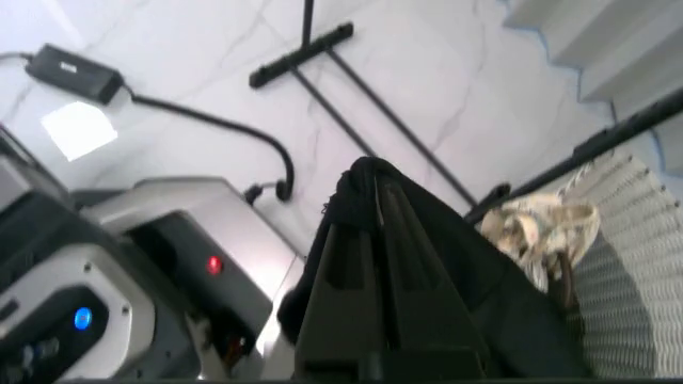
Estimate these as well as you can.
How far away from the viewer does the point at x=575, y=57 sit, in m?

It's roughly 1.195 metres from the lens.

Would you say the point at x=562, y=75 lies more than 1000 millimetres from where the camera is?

yes

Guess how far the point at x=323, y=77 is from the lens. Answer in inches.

About 42.9 inches.

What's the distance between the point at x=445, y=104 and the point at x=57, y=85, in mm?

roughly 1121 millimetres

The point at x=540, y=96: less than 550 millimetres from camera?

no

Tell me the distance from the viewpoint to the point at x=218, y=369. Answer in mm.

It's roughly 368 millimetres from the lens.

